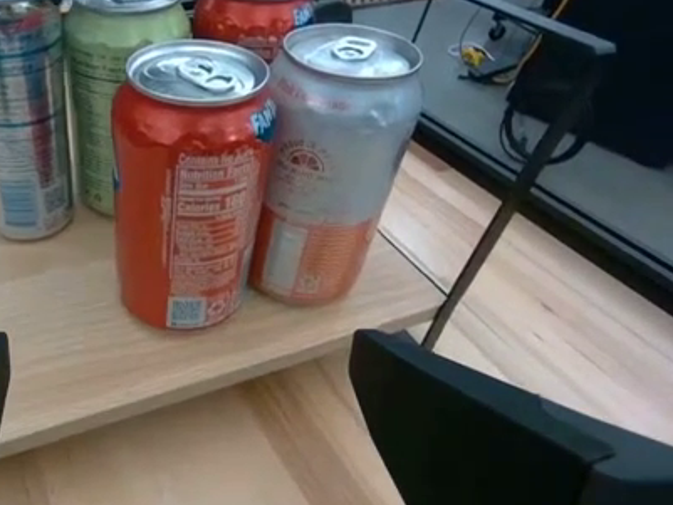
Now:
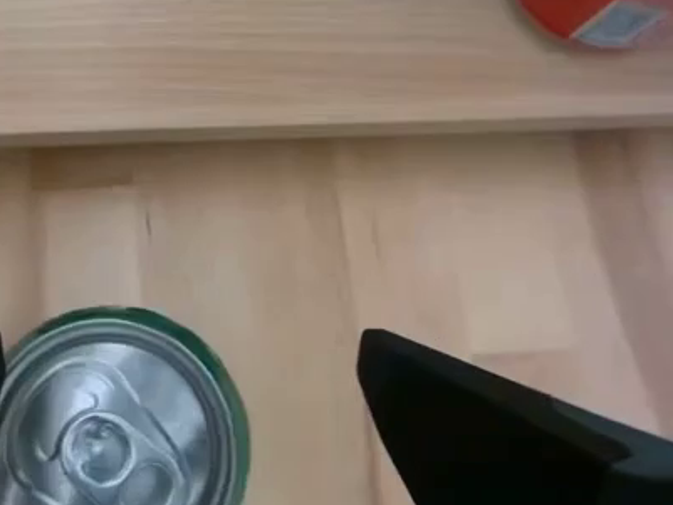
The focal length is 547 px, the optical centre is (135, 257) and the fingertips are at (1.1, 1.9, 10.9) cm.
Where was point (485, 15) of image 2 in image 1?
[115, 325]
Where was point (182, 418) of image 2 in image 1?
out of view
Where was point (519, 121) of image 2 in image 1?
[160, 397]
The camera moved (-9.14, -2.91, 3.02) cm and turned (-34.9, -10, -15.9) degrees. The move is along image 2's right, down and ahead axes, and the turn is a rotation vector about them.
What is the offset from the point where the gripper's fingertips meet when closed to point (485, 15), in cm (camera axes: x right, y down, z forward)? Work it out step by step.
Same point in image 1: (115, 325)
Lens distortion: small
With the camera's turn undone = (115, 325) rotated by (34.9, 10, 15.9) degrees = (248, -23)
Shift in x = 248 − 485 = -237 px
Pixels from centre = 248 − 135 = 113 px
Depth = (focal length × move right − pixels from centre × move ahead) ÷ shift = (547 × (-9.14) − 113 × 3.02) ÷ (-237) = (-4999.58 − 341.26) ÷ (-237) = -5340.84 ÷ (-237) = 22.5 cm
Right of the camera ≈ 14.6 cm
Down from the camera ≈ -10.1 cm
Offset = (right, down, depth) − fingertips = (14.6, -10.1, 22.5) − (1.1, 1.9, 10.9) = (13.5, -12.0, 11.6) cm
Would closing now pinch that exact spot? no
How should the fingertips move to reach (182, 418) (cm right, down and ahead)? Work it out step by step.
Same point in image 1: out of view, so can't triangulate
Estimated depth ≈ 10.9 cm
Right of the camera = (x − centre x) × depth ÷ focal length = (182 − 135) × 10.9 ÷ 547 = 0.9 cm
Down from the camera = (y − centre y) × depth ÷ focal length = (418 − 257) × 10.9 ÷ 547 = 3.2 cm
Offset = (right, down, depth) − fingertips = (0.9, 3.2, 10.9) − (1.1, 1.9, 10.9) = (-0.2, 1.3, 0.0) cm
Would closing now pinch that exact spot? maybe
